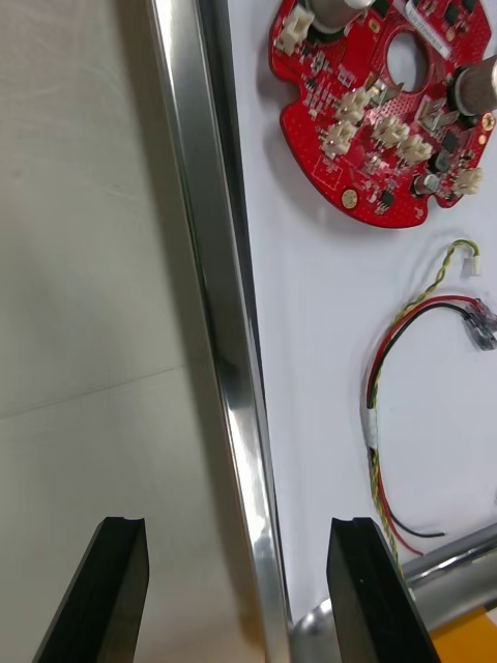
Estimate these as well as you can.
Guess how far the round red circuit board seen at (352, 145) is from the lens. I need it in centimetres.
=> 14.5
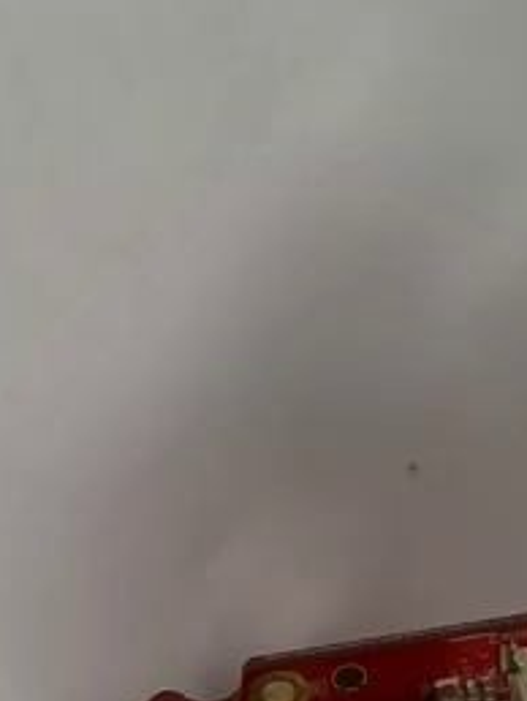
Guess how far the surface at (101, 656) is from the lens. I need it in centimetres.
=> 14.5
